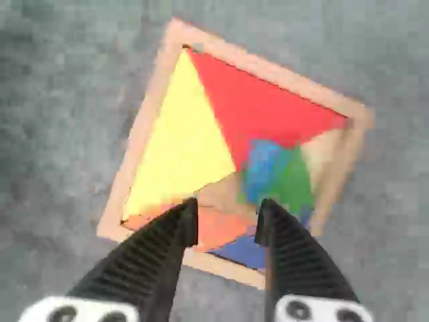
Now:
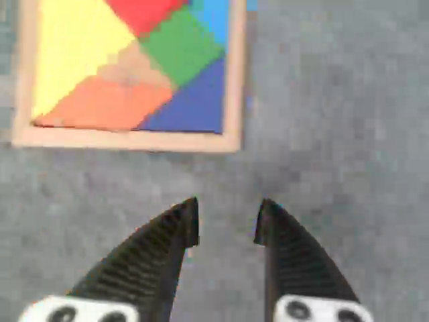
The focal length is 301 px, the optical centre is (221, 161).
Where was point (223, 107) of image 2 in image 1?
hidden
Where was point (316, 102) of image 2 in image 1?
[365, 255]
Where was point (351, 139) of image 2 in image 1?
[383, 296]
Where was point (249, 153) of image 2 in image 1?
hidden
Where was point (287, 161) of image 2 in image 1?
hidden
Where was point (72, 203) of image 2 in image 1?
hidden
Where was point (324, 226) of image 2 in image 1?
out of view
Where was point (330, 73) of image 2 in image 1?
[390, 233]
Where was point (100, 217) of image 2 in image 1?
hidden
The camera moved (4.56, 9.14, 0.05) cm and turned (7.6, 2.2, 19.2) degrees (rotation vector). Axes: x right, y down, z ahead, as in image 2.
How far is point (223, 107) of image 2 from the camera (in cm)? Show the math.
Same point in image 1: hidden, so can't triangulate
Estimated depth ≈ 17.8 cm
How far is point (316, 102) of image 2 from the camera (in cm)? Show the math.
Same point in image 1: (365, 255)
Lens distortion: small
With the camera's turn undone = (365, 255) rotated by (-7.6, -2.2, -19.2) degrees = (386, 245)
Parallax in y = 245 - 102 = 143 px
Pixels from centre = 245 - 161 = 84 px
Depth = (focal length × move down - pixels from centre × move ahead) / parallax = (301 × 9.14 - 84 × 0.05) / 143 = (2751.14 - 4.2) / 143 = 2746.94 / 143 = 19.2 cm
